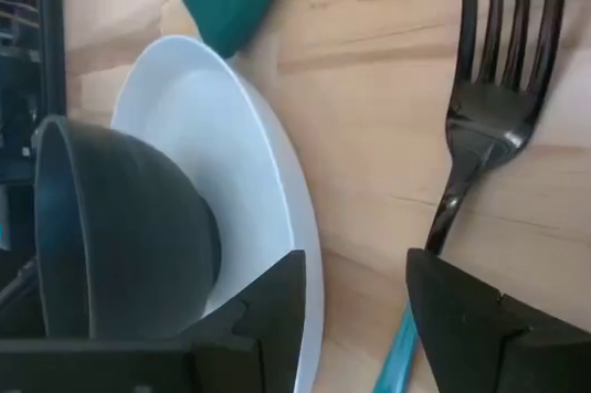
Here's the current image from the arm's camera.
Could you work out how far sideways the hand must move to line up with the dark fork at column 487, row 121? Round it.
right by 4 centimeters
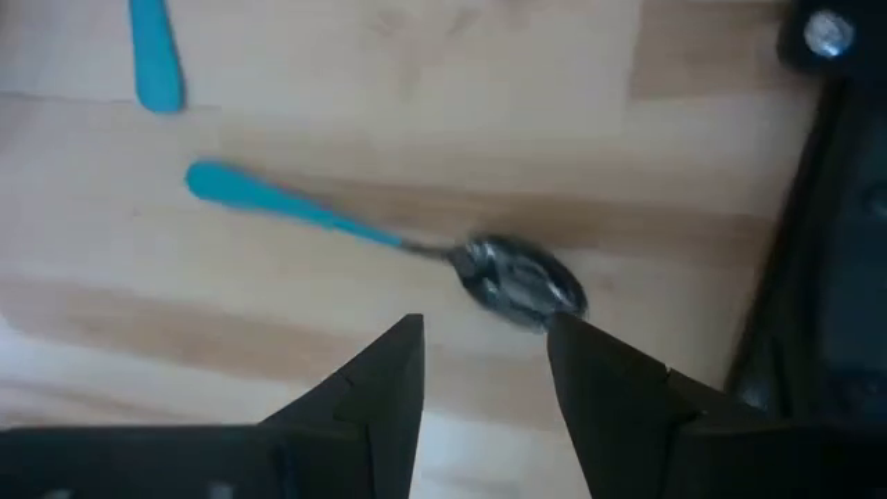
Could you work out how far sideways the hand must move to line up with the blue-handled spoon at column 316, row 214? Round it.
left by 7 centimeters
